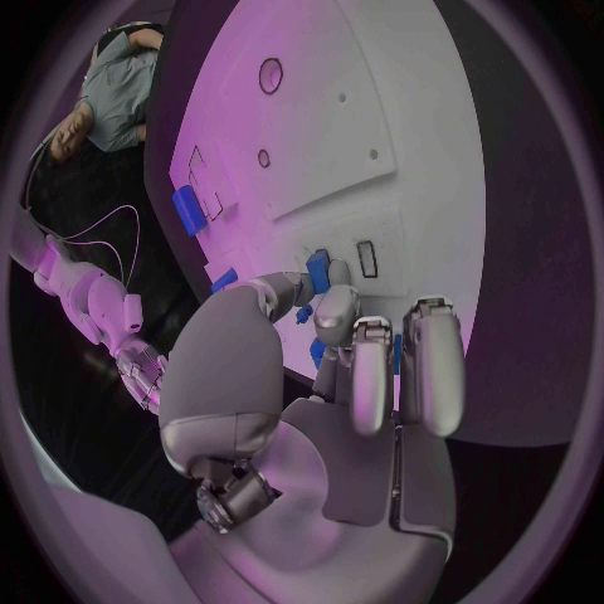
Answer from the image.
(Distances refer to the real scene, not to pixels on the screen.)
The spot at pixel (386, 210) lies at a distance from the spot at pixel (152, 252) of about 29.1 in.
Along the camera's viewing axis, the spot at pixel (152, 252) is 19.0 in out.
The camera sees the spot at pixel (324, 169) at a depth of 3.8 in.
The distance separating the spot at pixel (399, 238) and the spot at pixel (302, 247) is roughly 3.1 in.
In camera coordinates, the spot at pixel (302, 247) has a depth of 5.7 in.
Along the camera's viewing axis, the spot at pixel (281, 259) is 6.9 in out.
